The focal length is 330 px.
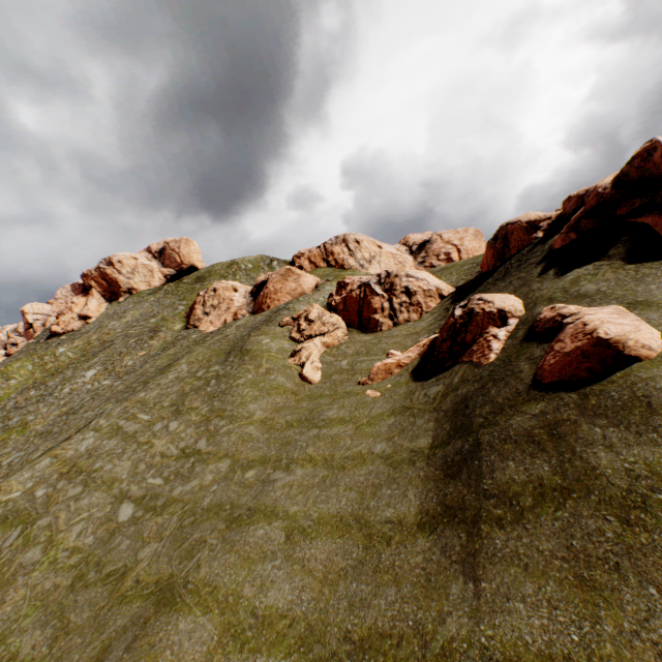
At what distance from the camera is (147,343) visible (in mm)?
47156

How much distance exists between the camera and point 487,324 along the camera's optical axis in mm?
16016

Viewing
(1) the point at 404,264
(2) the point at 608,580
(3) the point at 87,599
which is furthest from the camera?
(1) the point at 404,264

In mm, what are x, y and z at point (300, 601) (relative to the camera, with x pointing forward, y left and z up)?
(8828, 814, -7214)

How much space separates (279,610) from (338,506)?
350 centimetres

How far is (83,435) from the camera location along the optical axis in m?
24.3

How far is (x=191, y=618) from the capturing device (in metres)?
9.29

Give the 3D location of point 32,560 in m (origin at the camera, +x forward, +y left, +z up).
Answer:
(15.02, 13.54, -10.39)

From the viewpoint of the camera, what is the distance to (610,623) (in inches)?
216

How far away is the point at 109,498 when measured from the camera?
17.7 metres

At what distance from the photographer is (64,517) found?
17078 millimetres

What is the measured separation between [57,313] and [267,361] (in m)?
74.5

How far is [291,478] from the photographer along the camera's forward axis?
46.4ft

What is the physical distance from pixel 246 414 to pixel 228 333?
60.9 feet

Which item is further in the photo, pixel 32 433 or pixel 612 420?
pixel 32 433

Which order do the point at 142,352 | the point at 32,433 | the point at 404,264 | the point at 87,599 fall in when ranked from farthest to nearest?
1. the point at 404,264
2. the point at 142,352
3. the point at 32,433
4. the point at 87,599

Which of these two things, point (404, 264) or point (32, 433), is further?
point (404, 264)

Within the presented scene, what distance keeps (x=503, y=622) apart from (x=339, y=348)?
2343 cm

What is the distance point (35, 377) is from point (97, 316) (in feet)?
88.1

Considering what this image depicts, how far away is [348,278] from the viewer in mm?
37438

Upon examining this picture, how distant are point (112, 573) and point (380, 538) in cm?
1099

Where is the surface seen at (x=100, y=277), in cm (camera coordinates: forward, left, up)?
(7481, 5202, 1204)
